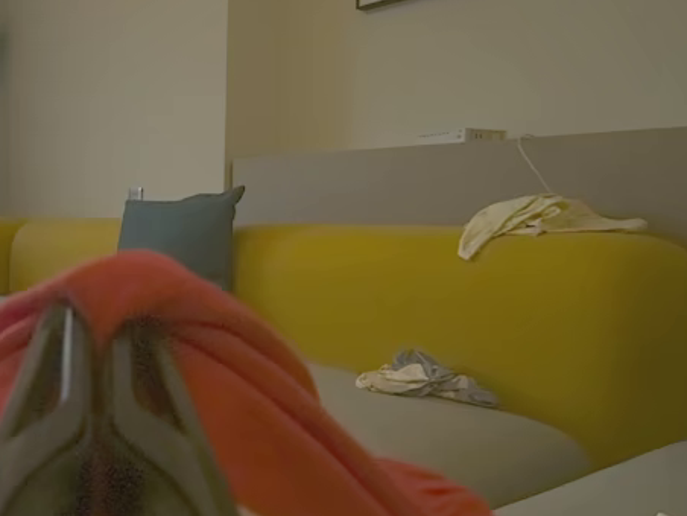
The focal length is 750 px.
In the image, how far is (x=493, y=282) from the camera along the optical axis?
1.508 m

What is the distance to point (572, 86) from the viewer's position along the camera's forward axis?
81.06 inches

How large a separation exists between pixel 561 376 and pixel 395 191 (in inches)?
26.39

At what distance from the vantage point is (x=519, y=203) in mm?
1635

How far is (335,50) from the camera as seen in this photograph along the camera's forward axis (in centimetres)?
247.9

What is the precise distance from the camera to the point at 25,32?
10.572ft

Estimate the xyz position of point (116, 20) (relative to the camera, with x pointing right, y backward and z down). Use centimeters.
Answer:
(-85.8, -275.4, -92.4)

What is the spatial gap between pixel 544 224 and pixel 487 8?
86.4 cm

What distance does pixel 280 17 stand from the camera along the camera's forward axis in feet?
8.355

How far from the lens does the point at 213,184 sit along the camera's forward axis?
2.436 metres

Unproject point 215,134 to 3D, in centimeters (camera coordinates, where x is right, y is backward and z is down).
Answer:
(-41.4, -243.1, -40.4)

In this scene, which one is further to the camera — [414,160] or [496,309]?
[414,160]

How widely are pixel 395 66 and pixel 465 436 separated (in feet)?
4.639

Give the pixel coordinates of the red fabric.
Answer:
(277, 422)

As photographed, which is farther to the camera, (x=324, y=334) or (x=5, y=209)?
(x=5, y=209)

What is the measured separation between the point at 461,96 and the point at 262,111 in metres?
0.638

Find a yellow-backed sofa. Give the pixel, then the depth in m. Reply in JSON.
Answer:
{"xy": [520, 315], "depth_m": 1.472}

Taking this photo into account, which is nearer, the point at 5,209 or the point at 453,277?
the point at 453,277

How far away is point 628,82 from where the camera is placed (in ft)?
6.489
